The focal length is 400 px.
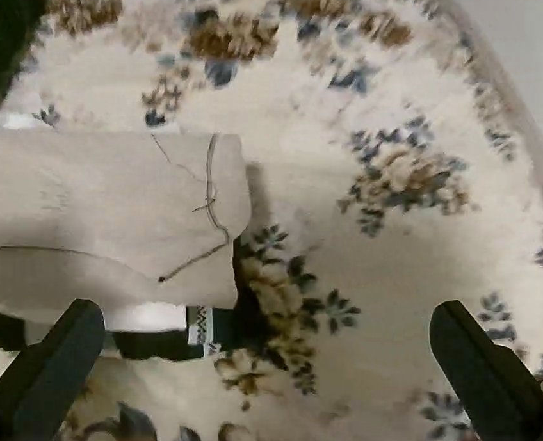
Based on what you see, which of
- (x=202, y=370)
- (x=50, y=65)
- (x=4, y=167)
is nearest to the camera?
(x=4, y=167)

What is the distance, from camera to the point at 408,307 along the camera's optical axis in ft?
1.579

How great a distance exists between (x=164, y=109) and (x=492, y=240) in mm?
537

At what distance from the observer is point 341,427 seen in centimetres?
41.1

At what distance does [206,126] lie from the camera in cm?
55.5

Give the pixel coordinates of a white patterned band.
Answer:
[200,327]

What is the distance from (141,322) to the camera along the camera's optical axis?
0.324 metres

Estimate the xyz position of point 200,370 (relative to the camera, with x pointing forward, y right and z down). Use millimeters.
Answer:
(423, -80, 173)

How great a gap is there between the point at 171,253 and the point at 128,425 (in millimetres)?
227

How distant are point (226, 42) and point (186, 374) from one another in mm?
526

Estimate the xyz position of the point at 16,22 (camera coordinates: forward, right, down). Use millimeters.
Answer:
(534, -462, -347)

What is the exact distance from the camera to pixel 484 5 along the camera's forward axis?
0.799 metres

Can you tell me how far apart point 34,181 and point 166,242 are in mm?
138

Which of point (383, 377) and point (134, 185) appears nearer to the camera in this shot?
point (134, 185)

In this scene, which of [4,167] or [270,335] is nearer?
[4,167]

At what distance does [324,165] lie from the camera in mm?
552

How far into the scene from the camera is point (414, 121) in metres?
0.609

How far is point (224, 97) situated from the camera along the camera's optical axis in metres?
0.579
